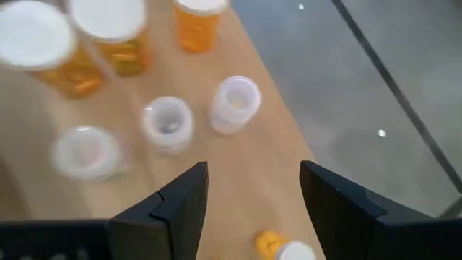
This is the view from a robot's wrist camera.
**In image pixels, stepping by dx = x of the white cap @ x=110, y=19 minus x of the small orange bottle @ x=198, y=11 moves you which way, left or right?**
left

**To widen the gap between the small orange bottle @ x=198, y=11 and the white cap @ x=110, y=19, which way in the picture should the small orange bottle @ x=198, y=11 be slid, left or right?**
right

